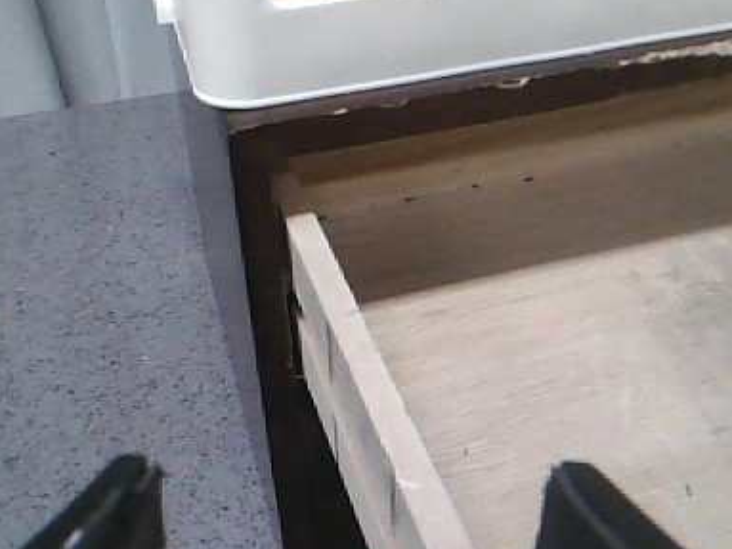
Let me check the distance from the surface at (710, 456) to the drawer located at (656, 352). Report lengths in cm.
~4.2 cm

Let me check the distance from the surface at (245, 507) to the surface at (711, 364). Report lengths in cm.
~21.1 cm

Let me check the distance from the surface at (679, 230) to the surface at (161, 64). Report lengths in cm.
~50.7 cm

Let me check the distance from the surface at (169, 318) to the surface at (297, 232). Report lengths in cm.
~27.2 cm

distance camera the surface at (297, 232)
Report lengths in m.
~0.273 m

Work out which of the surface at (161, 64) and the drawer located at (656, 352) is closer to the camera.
The drawer located at (656, 352)

